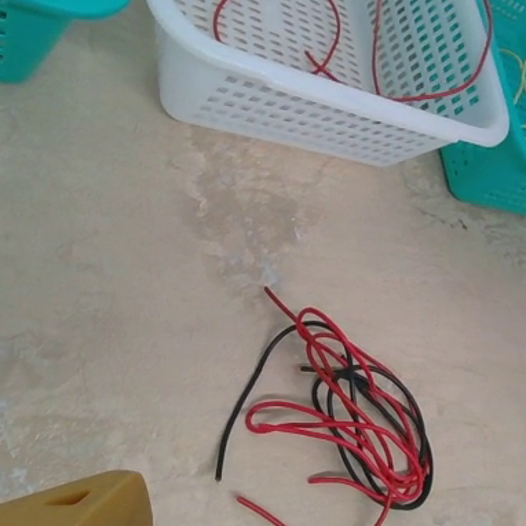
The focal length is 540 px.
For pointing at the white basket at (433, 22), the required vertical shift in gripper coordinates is up.
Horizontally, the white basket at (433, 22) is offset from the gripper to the right.
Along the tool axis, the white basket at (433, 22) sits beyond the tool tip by 0.434 m.
